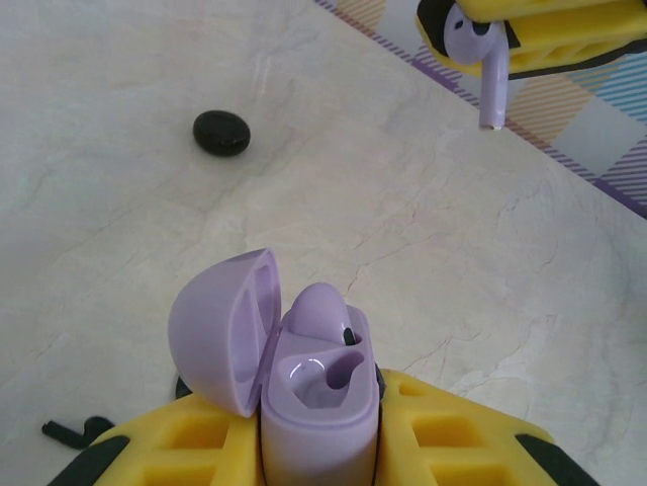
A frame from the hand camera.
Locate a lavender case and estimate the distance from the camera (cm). (308, 435), 5.8 cm
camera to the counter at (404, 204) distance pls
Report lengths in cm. 38.1 cm
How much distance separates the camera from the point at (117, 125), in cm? 32.9 cm
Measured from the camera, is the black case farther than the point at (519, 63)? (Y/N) Y
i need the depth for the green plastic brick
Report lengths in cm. No green plastic brick in view
